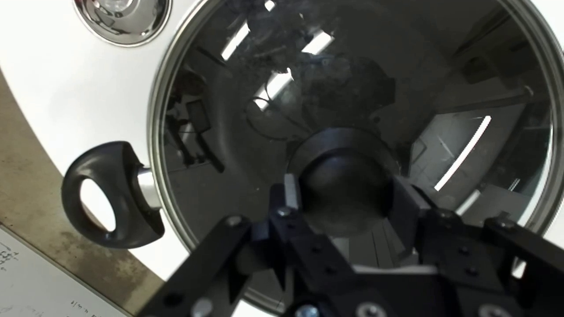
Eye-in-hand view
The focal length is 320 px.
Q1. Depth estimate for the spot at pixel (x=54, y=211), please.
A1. 54.3in

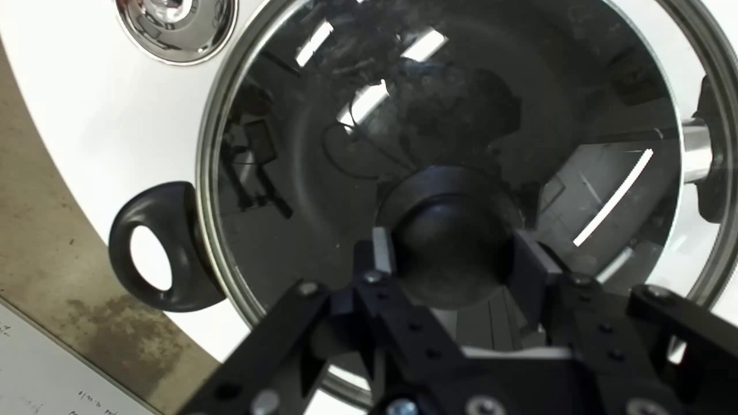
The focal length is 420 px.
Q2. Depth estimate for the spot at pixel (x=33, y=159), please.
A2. 49.6in

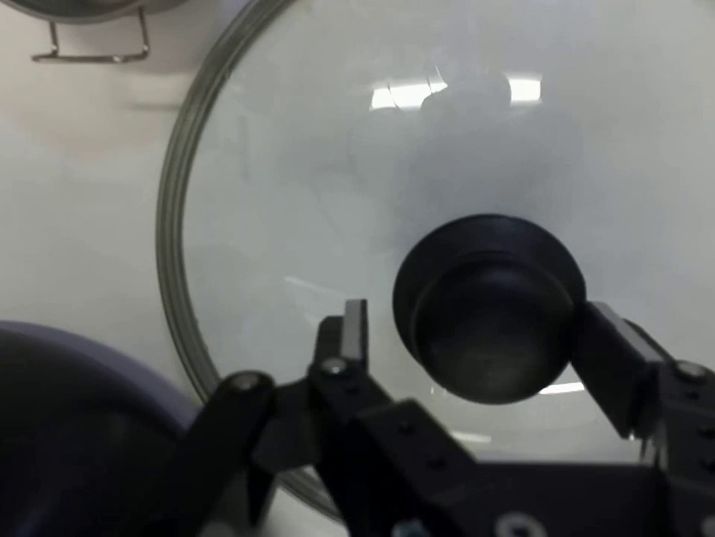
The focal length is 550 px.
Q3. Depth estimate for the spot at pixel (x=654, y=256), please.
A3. 7.9in

